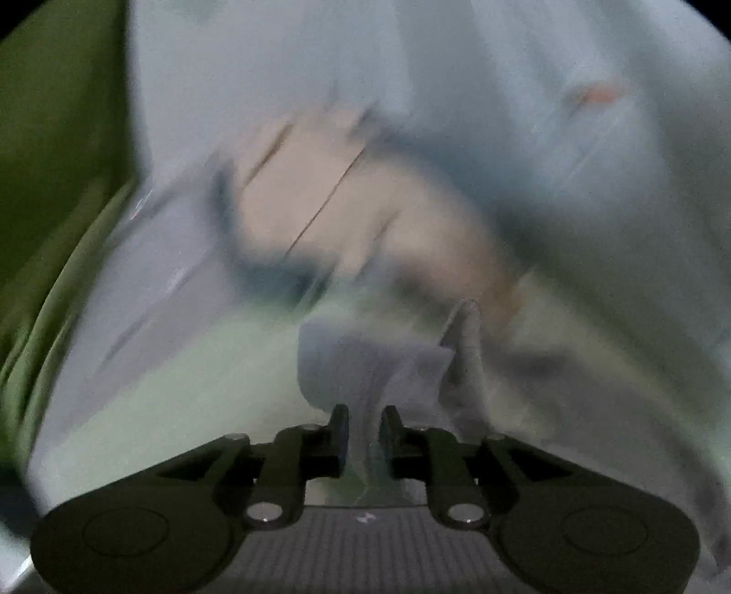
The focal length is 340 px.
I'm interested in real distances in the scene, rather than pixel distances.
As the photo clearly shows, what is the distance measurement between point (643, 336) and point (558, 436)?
0.837 ft

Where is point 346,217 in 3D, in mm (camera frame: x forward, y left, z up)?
(342, 15, 115)

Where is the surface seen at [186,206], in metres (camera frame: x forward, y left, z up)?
(0.421, 0.249, 0.175)

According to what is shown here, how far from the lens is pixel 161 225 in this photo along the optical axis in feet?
1.280

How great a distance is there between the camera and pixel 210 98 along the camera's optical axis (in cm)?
37.3

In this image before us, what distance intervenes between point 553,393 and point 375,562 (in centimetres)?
36.5

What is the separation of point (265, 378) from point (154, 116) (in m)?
0.382

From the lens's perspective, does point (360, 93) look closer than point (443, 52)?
No

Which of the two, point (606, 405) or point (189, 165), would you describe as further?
point (189, 165)

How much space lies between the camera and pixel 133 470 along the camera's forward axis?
0.214 meters

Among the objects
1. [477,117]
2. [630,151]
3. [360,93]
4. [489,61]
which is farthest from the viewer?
[360,93]

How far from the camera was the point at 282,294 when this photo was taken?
0.341 meters

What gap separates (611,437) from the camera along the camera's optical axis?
0.312 meters

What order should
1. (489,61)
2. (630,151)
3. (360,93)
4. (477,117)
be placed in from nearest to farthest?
(630,151) → (489,61) → (477,117) → (360,93)

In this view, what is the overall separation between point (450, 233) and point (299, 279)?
0.601 ft

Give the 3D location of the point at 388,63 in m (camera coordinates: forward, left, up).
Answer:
(0.432, -0.044, 0.431)

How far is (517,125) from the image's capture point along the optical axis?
36.3 cm

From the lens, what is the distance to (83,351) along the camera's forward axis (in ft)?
0.876

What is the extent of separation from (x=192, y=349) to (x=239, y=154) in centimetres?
25.3

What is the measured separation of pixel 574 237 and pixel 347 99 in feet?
1.485

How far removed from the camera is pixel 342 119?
1.216 ft

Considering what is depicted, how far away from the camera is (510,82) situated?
33.1cm

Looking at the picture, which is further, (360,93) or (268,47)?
(360,93)
